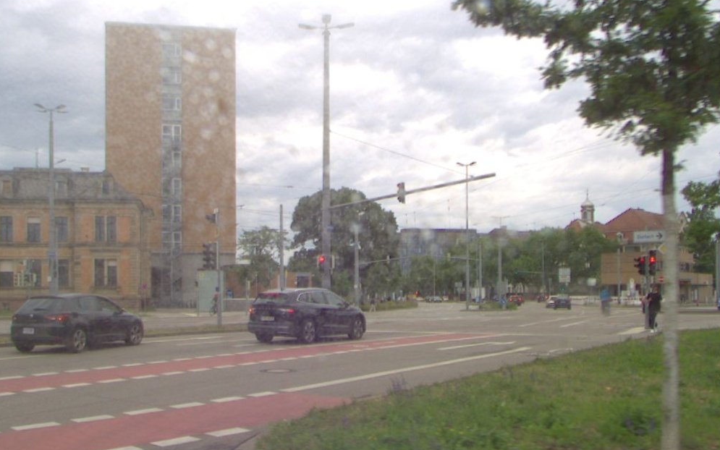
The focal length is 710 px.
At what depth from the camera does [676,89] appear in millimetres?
5464

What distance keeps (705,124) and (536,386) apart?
6197 millimetres

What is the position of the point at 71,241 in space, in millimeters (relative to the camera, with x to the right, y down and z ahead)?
(-28766, 1516, 68655)

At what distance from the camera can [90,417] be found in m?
8.33

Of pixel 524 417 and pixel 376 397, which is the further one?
pixel 376 397

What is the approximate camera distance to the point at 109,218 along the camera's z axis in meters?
69.4

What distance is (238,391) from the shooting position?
1068 centimetres

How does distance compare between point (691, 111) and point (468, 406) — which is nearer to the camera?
point (691, 111)

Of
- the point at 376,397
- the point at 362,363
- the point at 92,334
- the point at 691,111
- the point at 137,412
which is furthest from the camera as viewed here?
the point at 92,334

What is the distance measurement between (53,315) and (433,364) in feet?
29.3

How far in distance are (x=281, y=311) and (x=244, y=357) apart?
12.4ft

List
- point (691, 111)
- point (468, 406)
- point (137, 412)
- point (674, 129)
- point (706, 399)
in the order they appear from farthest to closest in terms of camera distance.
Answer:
point (706, 399) > point (137, 412) > point (468, 406) > point (691, 111) > point (674, 129)

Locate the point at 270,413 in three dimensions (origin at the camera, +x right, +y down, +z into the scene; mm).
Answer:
(-1151, 2317, 8869)

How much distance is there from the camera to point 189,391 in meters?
10.7

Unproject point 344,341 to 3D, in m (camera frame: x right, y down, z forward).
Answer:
(-0.53, 3.55, 22.16)

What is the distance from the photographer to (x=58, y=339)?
634 inches

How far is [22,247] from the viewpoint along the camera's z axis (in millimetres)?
67482

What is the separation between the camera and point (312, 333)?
2070 centimetres

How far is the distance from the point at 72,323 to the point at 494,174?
1865cm

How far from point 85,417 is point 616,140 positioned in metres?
6.61

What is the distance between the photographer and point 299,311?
2049cm

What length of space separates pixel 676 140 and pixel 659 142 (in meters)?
0.11

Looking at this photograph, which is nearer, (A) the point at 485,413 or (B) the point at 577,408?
(A) the point at 485,413
